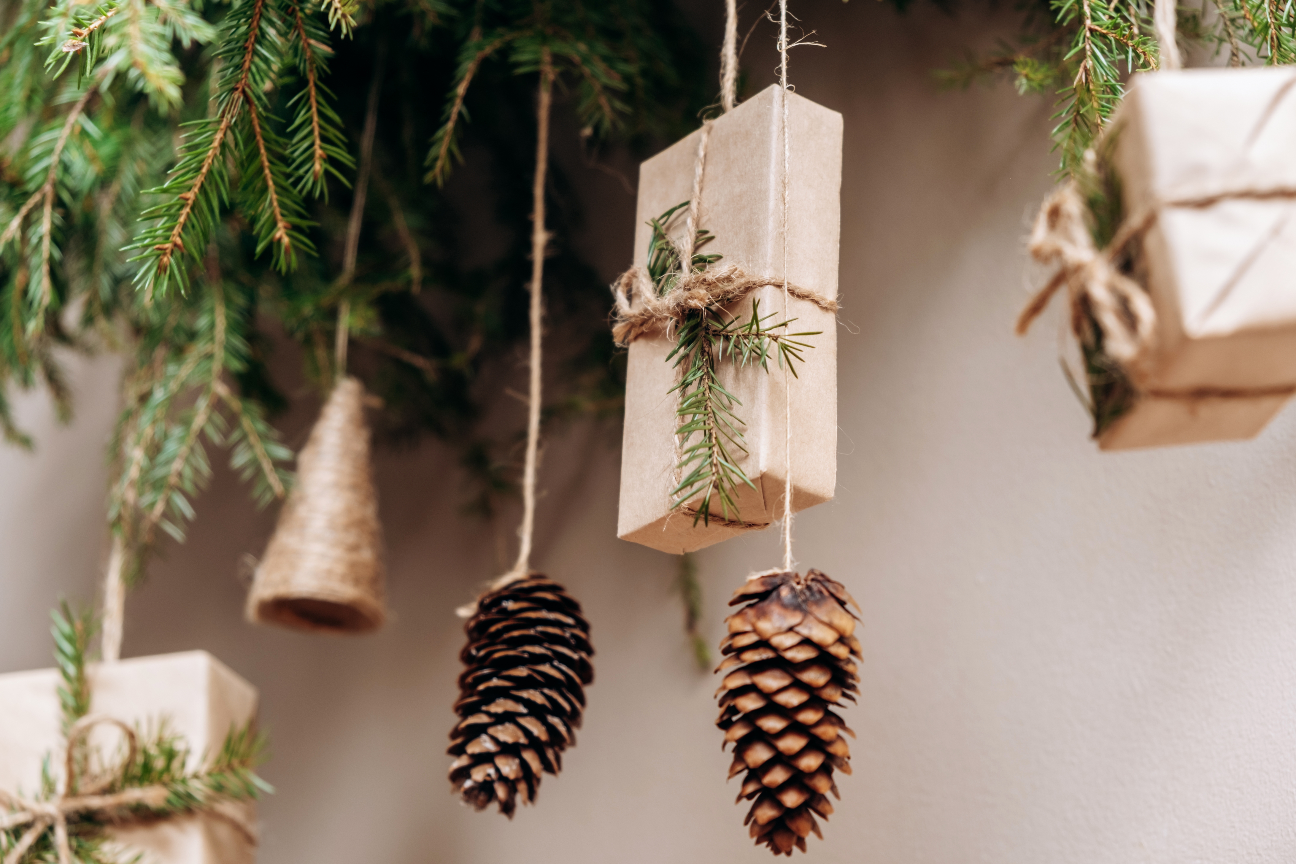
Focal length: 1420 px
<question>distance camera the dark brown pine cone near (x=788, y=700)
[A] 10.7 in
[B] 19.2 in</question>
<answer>B</answer>
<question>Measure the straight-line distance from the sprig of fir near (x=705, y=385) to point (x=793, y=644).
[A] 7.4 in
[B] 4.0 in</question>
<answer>B</answer>
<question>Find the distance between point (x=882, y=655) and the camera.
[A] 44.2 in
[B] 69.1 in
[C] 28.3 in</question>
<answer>C</answer>
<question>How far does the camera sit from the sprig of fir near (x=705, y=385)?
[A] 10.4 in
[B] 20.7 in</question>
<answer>B</answer>
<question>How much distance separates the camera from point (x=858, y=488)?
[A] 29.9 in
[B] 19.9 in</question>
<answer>A</answer>
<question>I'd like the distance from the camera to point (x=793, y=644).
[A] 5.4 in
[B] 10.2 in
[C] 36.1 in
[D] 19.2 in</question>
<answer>D</answer>
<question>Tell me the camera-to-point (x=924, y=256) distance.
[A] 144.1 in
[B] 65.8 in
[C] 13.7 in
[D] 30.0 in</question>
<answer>D</answer>
